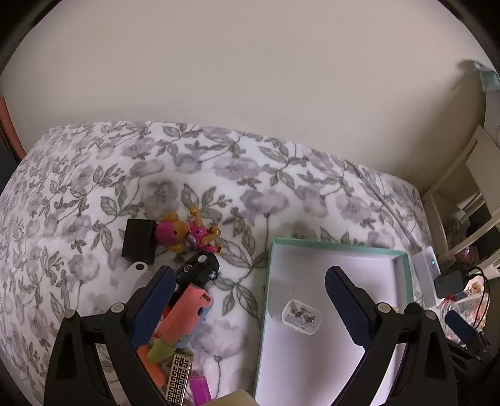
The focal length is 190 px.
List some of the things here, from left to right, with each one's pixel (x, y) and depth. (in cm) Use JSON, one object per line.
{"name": "white plastic object", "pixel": [127, 285], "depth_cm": 15.9}
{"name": "black box", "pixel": [140, 243], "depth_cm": 20.3}
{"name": "orange plastic object", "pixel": [184, 317], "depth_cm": 16.1}
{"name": "pink toy figure", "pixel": [198, 237], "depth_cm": 22.1}
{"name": "white plastic object", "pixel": [301, 317], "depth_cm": 16.5}

